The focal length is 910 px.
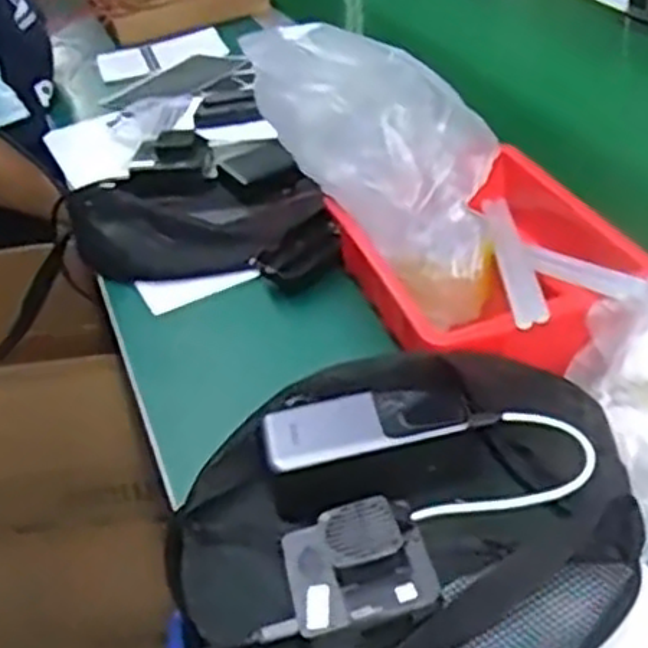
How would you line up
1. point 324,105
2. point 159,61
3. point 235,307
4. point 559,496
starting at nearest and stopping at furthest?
1. point 559,496
2. point 324,105
3. point 235,307
4. point 159,61

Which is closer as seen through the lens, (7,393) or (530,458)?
(530,458)

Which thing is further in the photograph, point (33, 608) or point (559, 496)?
point (33, 608)

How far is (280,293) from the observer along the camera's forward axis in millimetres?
818

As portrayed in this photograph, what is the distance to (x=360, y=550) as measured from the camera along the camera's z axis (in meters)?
0.51

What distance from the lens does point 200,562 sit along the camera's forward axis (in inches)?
21.94

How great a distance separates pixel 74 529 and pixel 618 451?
817 mm

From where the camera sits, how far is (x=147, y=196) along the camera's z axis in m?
0.94

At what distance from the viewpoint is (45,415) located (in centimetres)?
107.0

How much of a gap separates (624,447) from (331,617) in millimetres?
199

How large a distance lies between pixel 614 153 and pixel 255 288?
932 mm

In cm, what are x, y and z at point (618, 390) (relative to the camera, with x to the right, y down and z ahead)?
(19.6, 4.4, 59.4)

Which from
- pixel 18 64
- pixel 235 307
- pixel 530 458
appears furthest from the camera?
pixel 18 64

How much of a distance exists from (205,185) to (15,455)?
16.33 inches

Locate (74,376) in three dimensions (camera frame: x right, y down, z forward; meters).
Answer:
(-0.282, 0.059, 1.045)

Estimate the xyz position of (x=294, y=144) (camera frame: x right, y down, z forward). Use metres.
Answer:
(-0.023, -0.141, 0.706)

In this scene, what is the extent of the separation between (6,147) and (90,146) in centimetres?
11.6

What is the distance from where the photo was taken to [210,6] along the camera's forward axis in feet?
4.70

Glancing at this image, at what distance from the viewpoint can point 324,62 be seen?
65.8 cm

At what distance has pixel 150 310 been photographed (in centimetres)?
81.9

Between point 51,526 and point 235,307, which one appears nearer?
point 235,307

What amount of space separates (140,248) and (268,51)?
320 mm

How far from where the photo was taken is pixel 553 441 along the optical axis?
56.9cm
